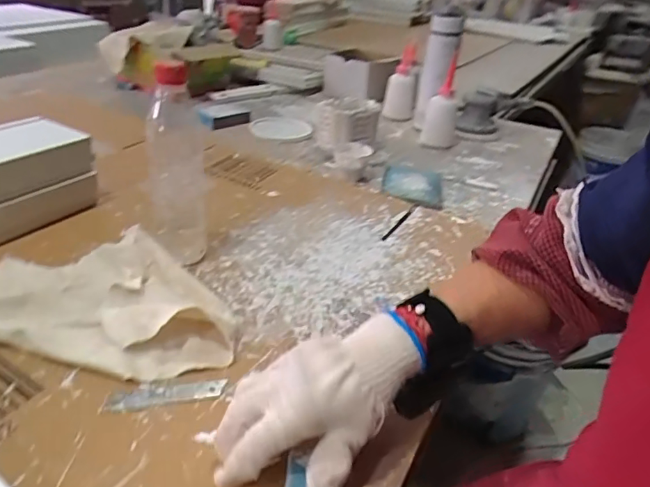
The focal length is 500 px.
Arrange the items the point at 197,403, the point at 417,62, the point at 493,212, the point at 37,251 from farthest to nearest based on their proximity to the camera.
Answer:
1. the point at 417,62
2. the point at 493,212
3. the point at 37,251
4. the point at 197,403

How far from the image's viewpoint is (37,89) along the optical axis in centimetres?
106.9

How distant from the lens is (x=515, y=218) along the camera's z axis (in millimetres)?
419

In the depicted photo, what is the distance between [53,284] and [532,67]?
2172 millimetres

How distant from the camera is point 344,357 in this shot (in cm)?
35.0

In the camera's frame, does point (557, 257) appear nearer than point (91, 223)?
Yes

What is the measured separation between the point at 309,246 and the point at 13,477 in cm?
40.1

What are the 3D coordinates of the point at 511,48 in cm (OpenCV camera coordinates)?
(76.5, -80.7, 213.4)

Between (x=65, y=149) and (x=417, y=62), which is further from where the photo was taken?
(x=417, y=62)

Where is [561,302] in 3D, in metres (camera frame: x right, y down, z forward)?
(0.165, 0.042, 0.365)

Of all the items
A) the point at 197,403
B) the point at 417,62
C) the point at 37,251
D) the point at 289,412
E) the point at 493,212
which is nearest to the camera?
the point at 289,412

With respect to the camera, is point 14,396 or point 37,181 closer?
point 14,396

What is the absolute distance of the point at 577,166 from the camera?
251.4 centimetres

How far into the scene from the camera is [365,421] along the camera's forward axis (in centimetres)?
33.5

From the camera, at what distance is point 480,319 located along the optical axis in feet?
1.23

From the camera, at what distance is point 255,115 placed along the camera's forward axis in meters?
1.10

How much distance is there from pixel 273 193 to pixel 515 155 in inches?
20.75

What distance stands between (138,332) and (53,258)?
0.685ft

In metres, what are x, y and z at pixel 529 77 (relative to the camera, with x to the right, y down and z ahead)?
(0.836, -0.684, 2.131)

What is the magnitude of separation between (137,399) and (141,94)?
0.99 metres

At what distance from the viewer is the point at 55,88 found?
1097mm

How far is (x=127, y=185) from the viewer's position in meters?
0.74

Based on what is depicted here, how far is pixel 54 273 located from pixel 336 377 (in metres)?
0.35
